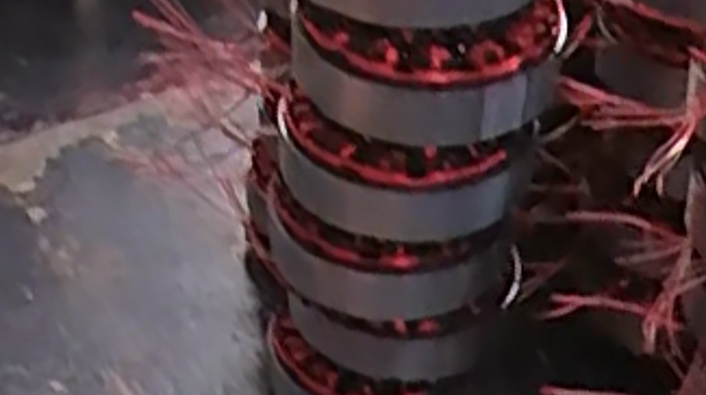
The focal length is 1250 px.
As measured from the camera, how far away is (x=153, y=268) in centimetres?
59.8

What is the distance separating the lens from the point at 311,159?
0.406m

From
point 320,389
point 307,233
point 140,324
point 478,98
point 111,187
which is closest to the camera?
point 478,98

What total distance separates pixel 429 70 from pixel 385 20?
0.80 inches

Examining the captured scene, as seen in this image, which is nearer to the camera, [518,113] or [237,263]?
[518,113]

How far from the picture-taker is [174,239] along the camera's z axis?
0.606 meters

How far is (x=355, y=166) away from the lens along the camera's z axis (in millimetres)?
402

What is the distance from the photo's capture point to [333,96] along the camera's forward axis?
16.05 inches

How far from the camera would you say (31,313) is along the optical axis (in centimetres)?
56.6

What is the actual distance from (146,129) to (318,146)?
0.286 metres

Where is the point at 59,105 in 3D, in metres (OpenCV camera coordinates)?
(-0.159, -0.051, 0.696)

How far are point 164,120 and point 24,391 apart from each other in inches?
8.10

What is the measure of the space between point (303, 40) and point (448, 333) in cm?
12.5

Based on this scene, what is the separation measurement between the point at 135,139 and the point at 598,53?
28.8 cm

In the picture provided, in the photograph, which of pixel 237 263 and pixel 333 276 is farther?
pixel 237 263

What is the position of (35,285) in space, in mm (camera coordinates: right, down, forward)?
(-143, 40, 584)

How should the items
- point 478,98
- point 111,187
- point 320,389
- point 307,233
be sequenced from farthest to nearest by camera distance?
point 111,187, point 320,389, point 307,233, point 478,98

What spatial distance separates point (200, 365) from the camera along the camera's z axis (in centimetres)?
54.9

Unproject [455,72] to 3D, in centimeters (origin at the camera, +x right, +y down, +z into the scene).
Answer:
(3.1, -3.8, 37.8)

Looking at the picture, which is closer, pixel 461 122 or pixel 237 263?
pixel 461 122

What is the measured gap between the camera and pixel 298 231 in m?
0.421

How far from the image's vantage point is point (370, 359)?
47.5 centimetres

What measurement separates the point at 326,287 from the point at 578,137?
143mm
